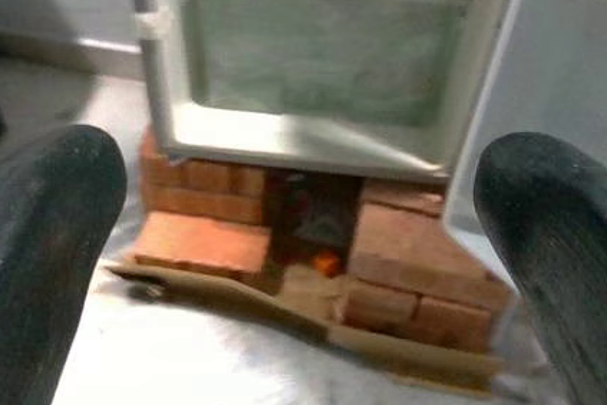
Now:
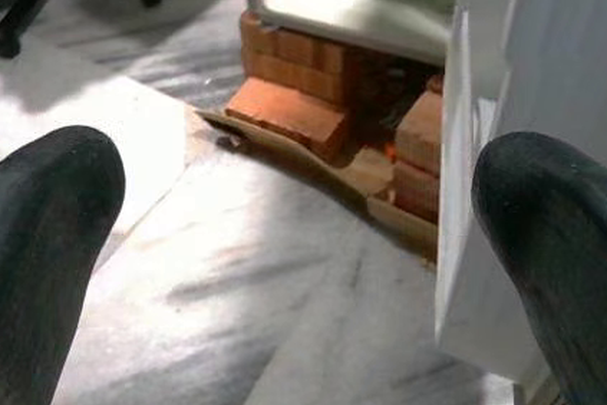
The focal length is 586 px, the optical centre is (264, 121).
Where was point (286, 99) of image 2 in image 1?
[201, 231]
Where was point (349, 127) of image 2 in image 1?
[272, 247]
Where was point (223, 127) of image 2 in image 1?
[137, 278]
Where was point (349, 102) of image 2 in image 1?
[267, 221]
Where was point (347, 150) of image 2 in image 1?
[275, 272]
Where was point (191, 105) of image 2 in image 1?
hidden
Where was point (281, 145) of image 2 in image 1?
[212, 286]
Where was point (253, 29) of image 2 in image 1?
[156, 163]
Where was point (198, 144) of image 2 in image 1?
[109, 302]
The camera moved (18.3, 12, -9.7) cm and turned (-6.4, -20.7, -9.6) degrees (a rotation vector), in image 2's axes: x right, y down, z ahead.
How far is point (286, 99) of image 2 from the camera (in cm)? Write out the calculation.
In image 1: (201, 231)
Lens distortion: small
Corrected for the turn = (201, 231) rotated by (6.4, 20.7, 9.6) degrees = (402, 172)
Shift in x = 402 - 286 = 116 px
Pixels from centre = 402 - 264 = 138 px
Depth = (focal length * move right - pixels from centre * move ahead) / shift = (586 * 18.3 - 138 * (-9.7)) / 116 = (10723.8 - (-1338.6)) / 116 = 12062.4 / 116 = 104.0 cm
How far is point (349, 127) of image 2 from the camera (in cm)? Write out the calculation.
In image 1: (272, 247)
Lens distortion: small
Corrected for the turn = (272, 247) rotated by (6.4, 20.7, 9.6) degrees = (474, 204)
Shift in x = 474 - 349 = 125 px
Pixels from centre = 474 - 264 = 210 px
Depth = (focal length * move right - pixels from centre * move ahead) / shift = (586 * 18.3 - 210 * (-9.7)) / 125 = (10723.8 - (-2037)) / 125 = 12760.8 / 125 = 102.1 cm
